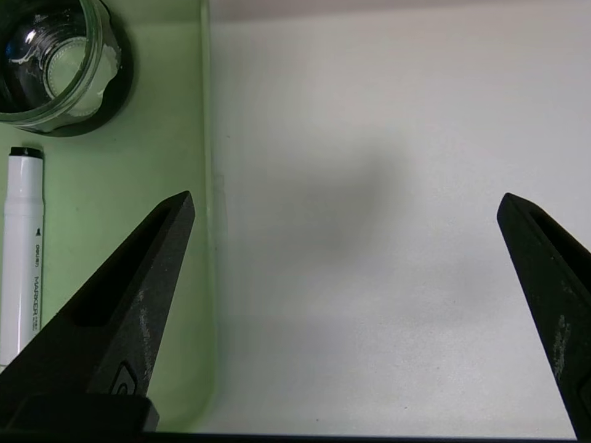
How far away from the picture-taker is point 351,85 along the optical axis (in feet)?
0.74

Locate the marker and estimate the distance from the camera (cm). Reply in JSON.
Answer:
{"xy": [23, 246], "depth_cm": 21.5}

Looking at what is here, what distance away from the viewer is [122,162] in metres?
0.23

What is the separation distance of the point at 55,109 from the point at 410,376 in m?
0.21

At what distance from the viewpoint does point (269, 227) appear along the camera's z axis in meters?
0.22

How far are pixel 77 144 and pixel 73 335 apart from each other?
0.18m

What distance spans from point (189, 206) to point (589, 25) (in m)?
0.24

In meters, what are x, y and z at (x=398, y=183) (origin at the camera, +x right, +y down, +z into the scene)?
(0.056, -0.021, 0.217)

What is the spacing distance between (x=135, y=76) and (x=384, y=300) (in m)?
0.18

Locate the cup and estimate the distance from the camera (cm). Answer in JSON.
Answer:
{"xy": [23, 58], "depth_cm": 21.1}

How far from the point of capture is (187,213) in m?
0.12

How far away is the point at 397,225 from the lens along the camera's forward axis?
0.22 meters

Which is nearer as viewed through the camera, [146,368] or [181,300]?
[146,368]

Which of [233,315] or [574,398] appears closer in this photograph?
[574,398]

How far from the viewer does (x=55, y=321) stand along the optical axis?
0.260ft

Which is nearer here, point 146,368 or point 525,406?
point 146,368

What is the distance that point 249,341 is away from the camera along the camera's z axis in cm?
22.0

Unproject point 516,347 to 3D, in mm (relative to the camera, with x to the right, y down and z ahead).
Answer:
(119, 68, 209)

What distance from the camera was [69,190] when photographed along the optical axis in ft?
0.74
